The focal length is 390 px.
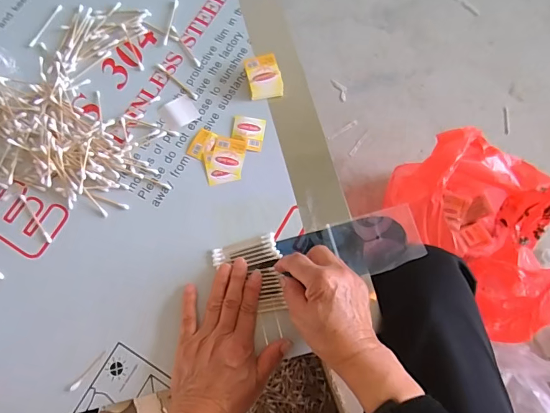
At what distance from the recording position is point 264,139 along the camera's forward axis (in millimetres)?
479

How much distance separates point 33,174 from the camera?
1.506ft

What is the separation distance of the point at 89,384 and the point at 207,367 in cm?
13.6

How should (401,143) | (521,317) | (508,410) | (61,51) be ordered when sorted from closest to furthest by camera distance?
(508,410) < (61,51) < (521,317) < (401,143)

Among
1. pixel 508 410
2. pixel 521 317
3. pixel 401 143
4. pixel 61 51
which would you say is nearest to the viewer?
pixel 508 410

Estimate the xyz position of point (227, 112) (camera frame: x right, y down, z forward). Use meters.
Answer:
(-0.061, -0.120, 0.490)

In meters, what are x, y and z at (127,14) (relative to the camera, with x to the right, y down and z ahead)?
(-0.202, -0.261, 0.518)

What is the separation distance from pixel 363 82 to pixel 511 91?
14.49 inches

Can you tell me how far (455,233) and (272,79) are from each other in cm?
57.1

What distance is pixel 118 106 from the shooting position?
0.488 meters

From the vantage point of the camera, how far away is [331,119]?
98.5 cm

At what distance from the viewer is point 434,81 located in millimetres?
1019

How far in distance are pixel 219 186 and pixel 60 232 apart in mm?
196

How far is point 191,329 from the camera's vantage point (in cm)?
40.6

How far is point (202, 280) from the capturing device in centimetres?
43.3

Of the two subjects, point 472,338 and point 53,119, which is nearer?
point 472,338

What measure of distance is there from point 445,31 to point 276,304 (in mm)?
976

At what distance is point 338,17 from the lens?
1.049m

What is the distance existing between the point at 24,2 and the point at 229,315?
0.517m

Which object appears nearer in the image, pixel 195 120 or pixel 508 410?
pixel 508 410

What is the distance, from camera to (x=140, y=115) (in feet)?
1.588

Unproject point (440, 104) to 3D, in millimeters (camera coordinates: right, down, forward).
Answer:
(416, -257, 1006)

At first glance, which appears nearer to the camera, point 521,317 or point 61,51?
point 61,51
